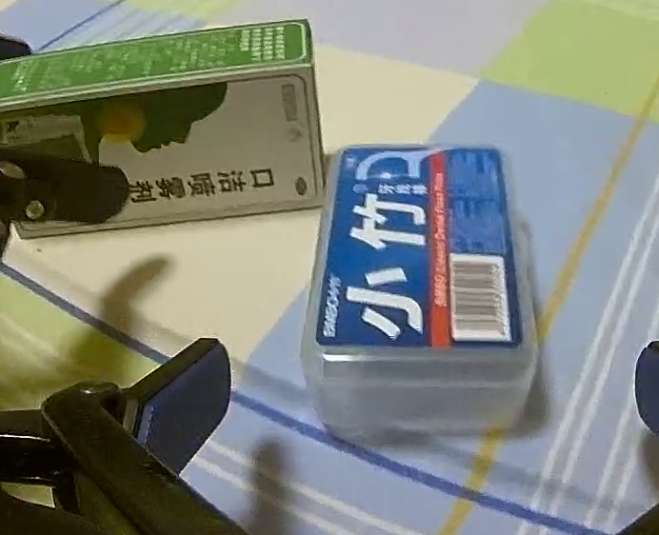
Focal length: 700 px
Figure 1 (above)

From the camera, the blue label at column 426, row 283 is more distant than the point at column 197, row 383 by five centimetres.
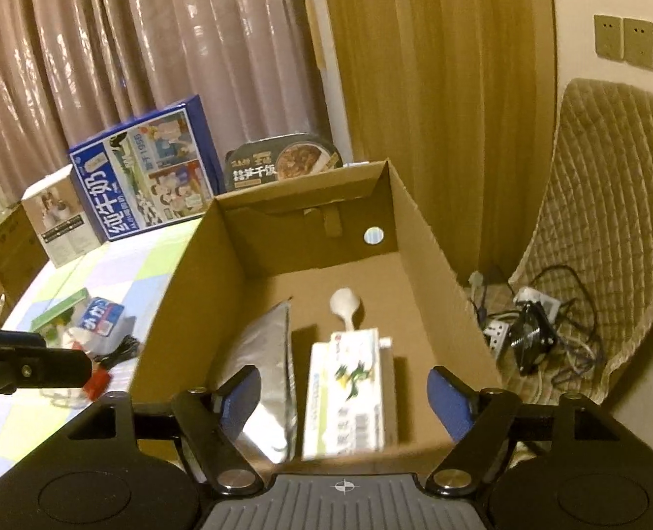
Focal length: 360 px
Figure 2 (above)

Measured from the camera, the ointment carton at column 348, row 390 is twenty-six centimetres away.
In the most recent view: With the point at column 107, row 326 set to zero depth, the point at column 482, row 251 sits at fifty-one centimetres.
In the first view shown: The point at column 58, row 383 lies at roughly twenty centimetres from the camera.
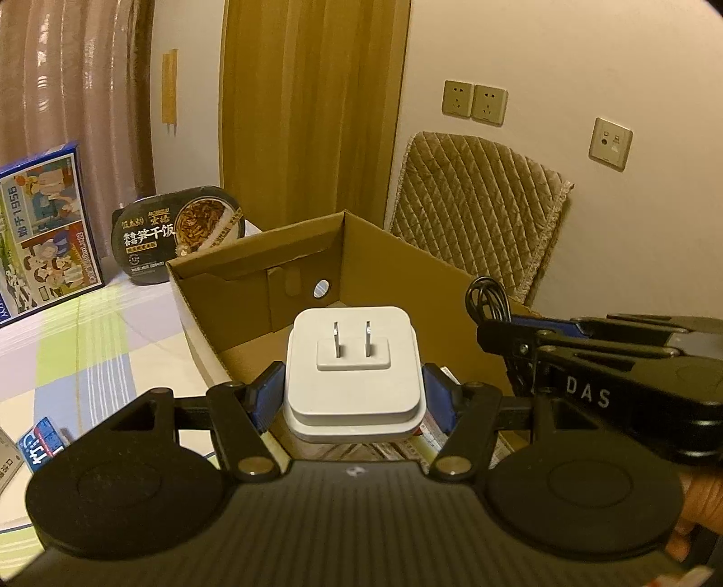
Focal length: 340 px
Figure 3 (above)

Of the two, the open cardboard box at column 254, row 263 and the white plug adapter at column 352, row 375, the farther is the open cardboard box.
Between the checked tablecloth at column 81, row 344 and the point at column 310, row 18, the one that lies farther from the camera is the point at column 310, row 18.
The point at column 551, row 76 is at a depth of fifty-two centimetres.
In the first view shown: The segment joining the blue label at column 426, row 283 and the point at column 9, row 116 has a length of fourteen centimetres.
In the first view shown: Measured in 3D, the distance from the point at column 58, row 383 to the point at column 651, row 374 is sixteen centimetres.
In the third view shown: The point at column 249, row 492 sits five centimetres from the camera.
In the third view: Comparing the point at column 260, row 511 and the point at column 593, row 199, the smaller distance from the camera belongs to the point at column 260, row 511.
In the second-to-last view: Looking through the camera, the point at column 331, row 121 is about one hundred thirty-four centimetres away.
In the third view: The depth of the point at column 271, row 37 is fifty-one centimetres.
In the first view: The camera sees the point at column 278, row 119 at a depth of twenty-one centimetres.
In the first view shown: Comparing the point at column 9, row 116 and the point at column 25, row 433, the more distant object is the point at column 9, row 116.
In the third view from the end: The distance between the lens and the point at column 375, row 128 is twenty-seven centimetres.
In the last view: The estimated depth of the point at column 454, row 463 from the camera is six centimetres.
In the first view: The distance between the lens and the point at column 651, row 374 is twelve centimetres.
